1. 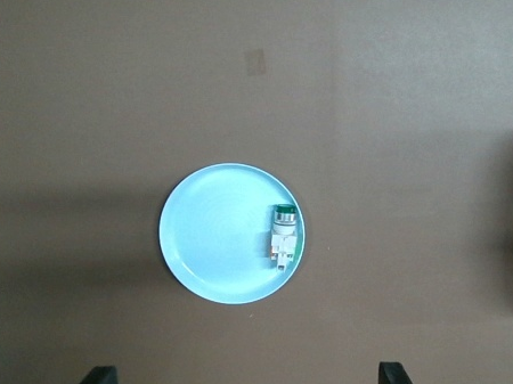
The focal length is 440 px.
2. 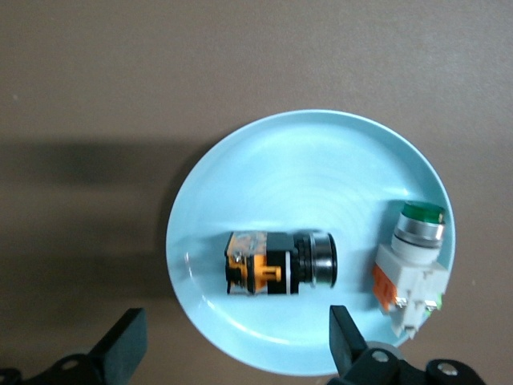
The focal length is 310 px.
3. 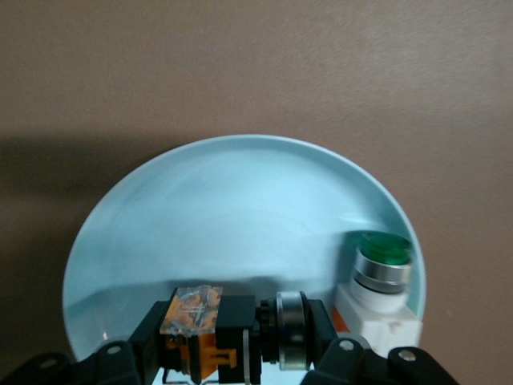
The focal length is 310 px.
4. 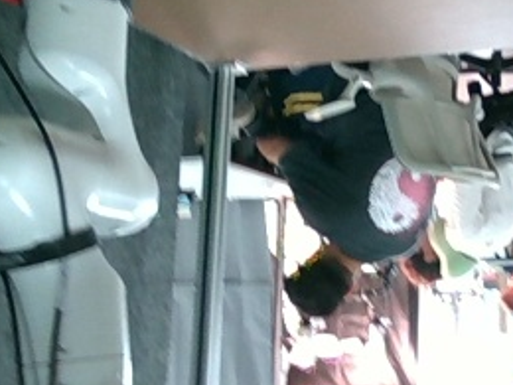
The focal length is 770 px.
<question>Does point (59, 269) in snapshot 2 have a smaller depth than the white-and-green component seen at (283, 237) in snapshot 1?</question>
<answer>Yes</answer>
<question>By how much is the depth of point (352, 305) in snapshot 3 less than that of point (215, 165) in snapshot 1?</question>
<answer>39.5 cm</answer>
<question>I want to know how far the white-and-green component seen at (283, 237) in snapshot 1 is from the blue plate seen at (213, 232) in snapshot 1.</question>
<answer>9.5 cm</answer>
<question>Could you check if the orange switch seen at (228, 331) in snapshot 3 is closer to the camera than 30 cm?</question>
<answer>Yes</answer>
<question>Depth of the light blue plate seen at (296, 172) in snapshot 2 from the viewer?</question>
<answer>20.2 cm</answer>
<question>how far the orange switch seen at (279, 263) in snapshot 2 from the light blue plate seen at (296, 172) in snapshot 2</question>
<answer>6.0 cm</answer>
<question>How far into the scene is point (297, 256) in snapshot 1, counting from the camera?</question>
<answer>56.3 cm</answer>
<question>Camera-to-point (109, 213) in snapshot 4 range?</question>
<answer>83.1 cm</answer>
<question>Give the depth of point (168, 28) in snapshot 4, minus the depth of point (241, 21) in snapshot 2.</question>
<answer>122.5 cm</answer>
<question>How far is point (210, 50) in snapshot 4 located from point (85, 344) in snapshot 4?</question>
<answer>91.5 cm</answer>
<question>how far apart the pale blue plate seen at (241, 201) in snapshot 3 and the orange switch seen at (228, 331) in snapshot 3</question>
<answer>6.2 cm</answer>
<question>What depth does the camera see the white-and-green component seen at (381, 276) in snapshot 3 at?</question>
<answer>15.0 cm</answer>
